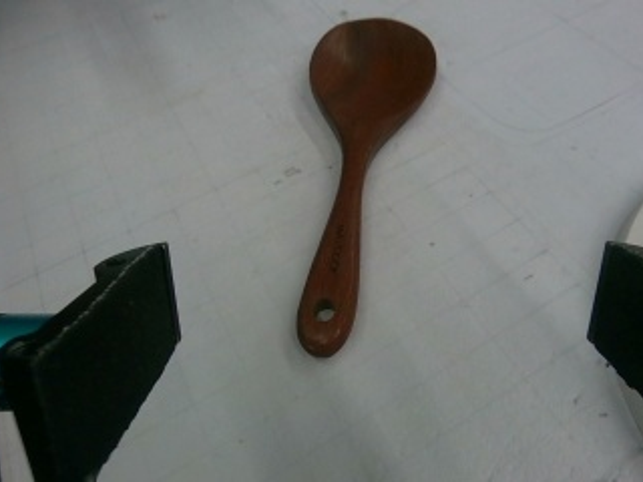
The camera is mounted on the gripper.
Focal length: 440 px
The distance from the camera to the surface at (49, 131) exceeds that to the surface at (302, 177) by 1.5 inches.
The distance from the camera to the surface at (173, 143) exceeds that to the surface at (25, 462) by 3.1 inches.
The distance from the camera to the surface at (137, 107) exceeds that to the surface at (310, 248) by 2.5 inches.
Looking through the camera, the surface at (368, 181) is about 8.9 inches away.
